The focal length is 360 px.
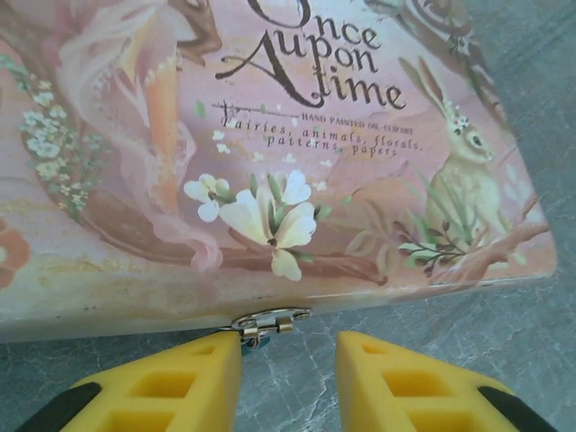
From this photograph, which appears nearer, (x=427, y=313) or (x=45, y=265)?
(x=45, y=265)

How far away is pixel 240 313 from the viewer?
89mm

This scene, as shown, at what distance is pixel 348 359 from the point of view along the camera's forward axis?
7.7 cm

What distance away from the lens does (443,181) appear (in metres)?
0.126

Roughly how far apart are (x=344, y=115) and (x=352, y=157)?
1.6cm

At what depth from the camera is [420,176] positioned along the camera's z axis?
12.2cm

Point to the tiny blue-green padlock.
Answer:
(262, 344)

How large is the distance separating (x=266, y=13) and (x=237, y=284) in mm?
94

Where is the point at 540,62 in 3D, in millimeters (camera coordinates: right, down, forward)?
(289, -174, 395)

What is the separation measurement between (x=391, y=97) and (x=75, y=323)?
0.401 feet

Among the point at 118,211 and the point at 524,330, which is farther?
the point at 524,330

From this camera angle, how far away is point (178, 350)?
3.08 inches

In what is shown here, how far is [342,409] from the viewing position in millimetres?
87

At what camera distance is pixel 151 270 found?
8.0 centimetres

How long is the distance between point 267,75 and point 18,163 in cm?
7.2

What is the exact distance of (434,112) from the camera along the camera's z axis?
0.138 meters

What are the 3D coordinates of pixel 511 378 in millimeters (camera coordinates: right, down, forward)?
(142, 101, 218)
